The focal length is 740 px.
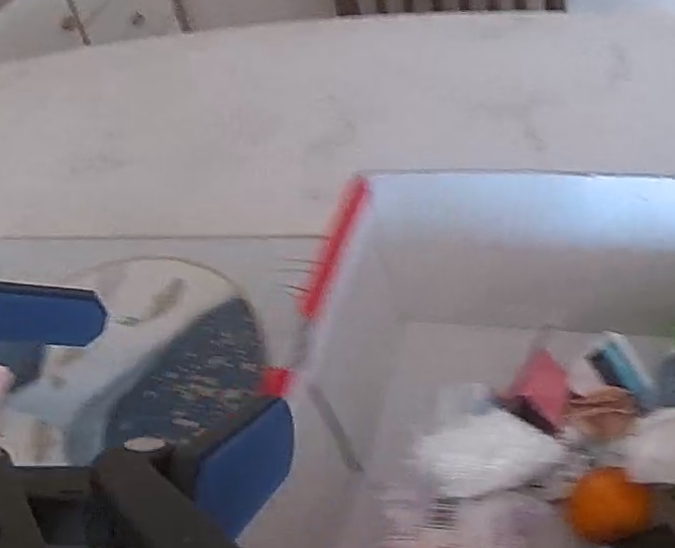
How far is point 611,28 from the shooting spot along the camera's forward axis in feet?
1.942

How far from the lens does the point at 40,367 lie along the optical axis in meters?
0.486

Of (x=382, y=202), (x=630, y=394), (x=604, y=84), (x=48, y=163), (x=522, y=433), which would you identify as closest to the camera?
(x=522, y=433)

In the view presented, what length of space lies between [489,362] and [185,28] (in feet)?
4.383

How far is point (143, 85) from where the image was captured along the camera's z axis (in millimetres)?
724

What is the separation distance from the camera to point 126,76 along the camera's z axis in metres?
0.751

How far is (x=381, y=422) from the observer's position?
38.5 centimetres

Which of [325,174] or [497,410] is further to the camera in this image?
[325,174]

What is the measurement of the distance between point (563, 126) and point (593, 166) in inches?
1.97

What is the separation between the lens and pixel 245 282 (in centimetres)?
49.0

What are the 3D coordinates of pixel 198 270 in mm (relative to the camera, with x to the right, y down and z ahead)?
(-96, -1, 509)

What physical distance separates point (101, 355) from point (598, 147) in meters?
0.365

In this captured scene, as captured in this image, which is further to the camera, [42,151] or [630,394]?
[42,151]

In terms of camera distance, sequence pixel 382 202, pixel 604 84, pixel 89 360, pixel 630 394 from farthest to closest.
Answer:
pixel 604 84 > pixel 89 360 > pixel 382 202 > pixel 630 394

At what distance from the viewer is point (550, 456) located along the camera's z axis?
1.000 ft

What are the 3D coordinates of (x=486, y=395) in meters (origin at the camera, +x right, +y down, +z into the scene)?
(0.071, 0.059, 0.358)

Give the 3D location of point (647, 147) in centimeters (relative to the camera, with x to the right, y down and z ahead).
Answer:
(21.0, -8.6, 47.8)

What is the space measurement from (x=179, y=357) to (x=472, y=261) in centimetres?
19.6

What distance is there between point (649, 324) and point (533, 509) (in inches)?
4.94

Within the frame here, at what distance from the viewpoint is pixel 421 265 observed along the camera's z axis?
388 mm

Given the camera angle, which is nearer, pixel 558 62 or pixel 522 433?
pixel 522 433

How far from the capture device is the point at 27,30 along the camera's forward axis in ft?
3.580

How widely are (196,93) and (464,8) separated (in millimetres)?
752
